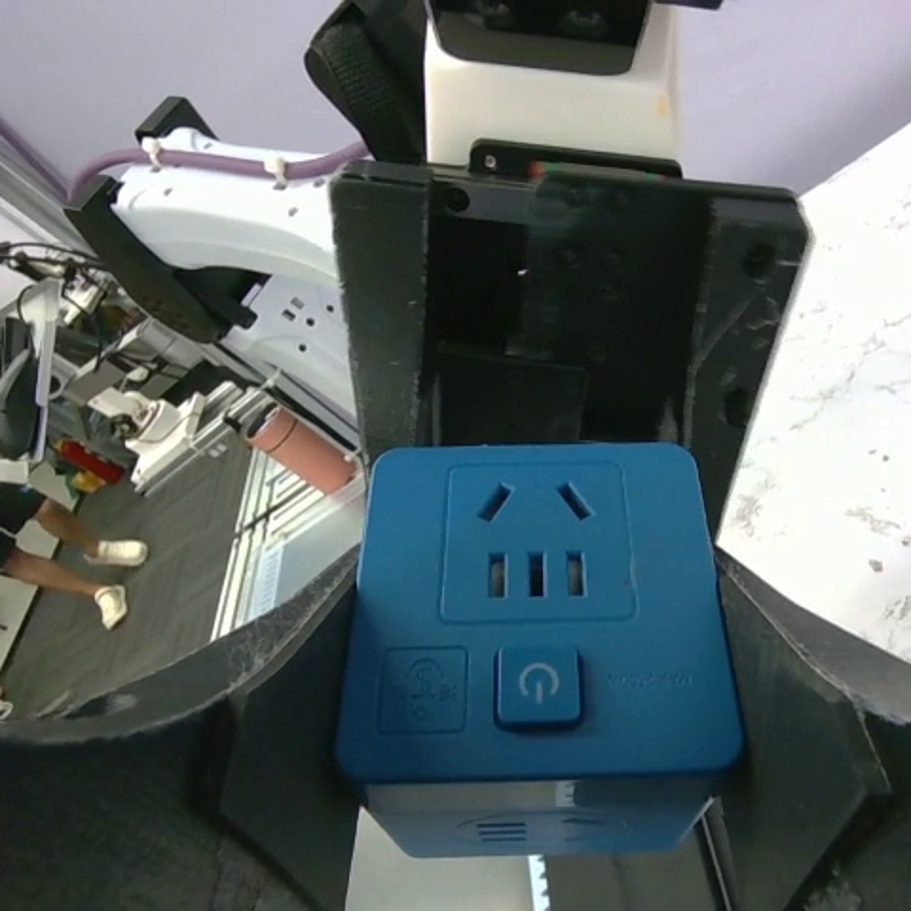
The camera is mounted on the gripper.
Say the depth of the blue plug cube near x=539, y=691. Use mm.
The blue plug cube near x=539, y=691 sits about 105 mm away.
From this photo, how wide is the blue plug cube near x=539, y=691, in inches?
It measures about 2.2 in.
